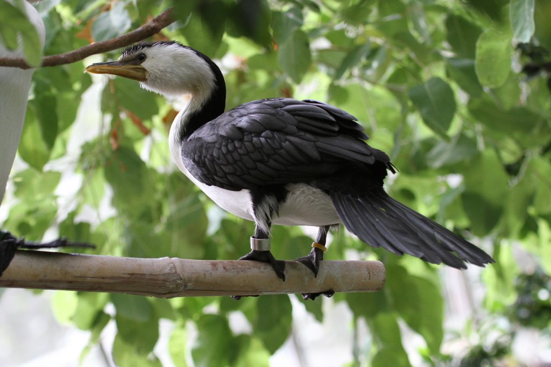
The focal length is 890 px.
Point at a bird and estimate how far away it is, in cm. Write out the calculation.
Position in the image: (283, 162)
Edges: (96, 63), (484, 264)
Size in pixels = √((484 - 96)² + (264 - 63)²) = 437 px
Real size ≈ 41.0 cm
Depth = focal length · real size / size in pixels = 890 · 41.0 / 437 = 83.5 cm
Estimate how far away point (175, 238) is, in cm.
116.1
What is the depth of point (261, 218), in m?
0.831
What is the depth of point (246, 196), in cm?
84.5
